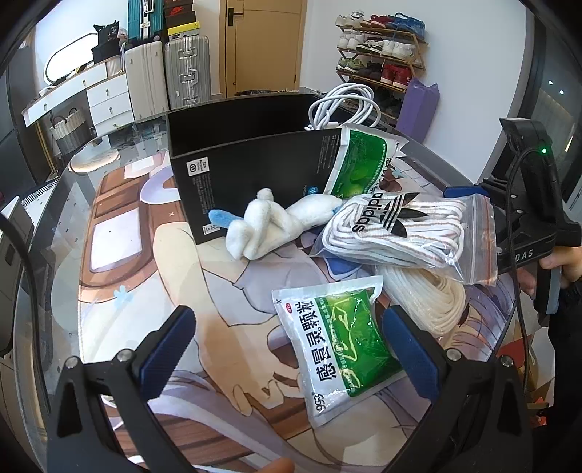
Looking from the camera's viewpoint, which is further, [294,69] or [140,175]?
[294,69]

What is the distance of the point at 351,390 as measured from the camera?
95mm

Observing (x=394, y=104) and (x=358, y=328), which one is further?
(x=394, y=104)

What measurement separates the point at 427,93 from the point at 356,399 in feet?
5.022

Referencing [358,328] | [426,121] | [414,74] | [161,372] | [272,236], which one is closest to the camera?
[161,372]

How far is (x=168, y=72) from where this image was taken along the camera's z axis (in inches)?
43.73

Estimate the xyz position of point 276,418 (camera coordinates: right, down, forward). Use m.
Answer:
(-0.007, 0.093, 0.090)

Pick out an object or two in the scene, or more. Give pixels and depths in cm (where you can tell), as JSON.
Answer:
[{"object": "white plush toy", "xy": [280, 224], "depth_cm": 14.1}, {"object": "green sachet", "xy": [360, 160], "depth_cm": 16.8}, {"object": "black box", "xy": [255, 160], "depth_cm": 13.5}, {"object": "shoe rack", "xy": [378, 62], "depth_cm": 116.4}, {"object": "cream rope coil", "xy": [426, 295]}, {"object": "white cable coil", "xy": [344, 109]}]

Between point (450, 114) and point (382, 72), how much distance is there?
1.795 feet

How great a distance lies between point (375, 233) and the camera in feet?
0.416

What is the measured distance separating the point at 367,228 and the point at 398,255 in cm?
2.6

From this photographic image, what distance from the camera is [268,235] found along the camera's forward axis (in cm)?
13.9

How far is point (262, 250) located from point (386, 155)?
131mm

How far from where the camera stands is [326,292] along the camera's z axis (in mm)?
134

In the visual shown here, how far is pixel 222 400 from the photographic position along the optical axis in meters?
0.094

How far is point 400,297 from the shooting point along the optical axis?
131mm

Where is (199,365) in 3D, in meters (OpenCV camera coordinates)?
(-0.051, 0.070, 0.106)

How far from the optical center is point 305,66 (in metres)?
1.965
